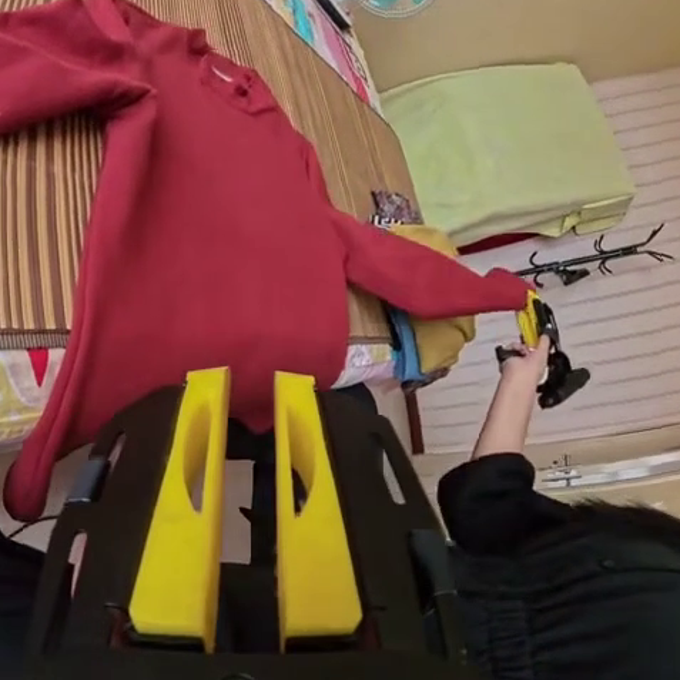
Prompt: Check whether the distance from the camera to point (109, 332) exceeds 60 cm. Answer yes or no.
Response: no

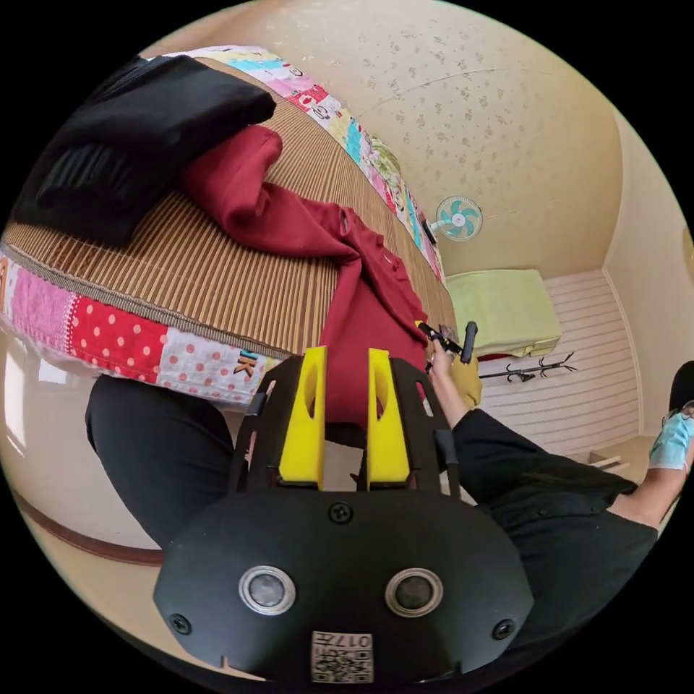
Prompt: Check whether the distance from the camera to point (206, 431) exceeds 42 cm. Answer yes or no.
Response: no

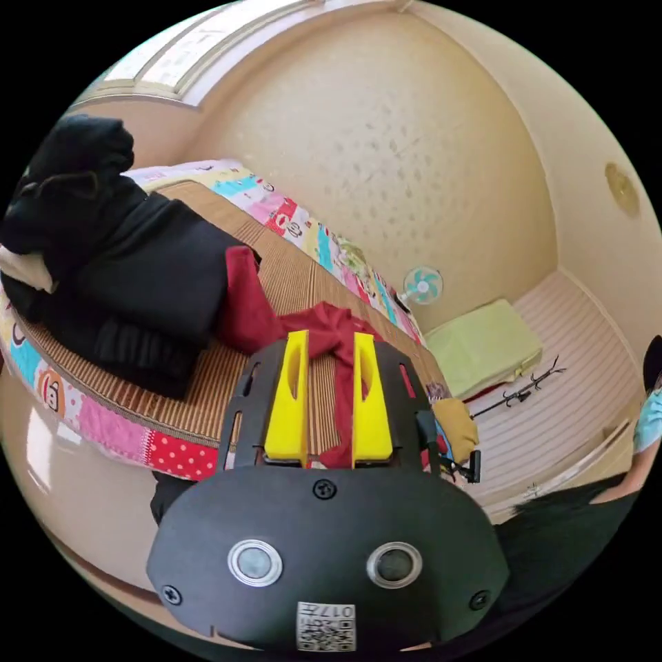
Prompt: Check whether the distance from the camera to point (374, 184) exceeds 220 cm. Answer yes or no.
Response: no

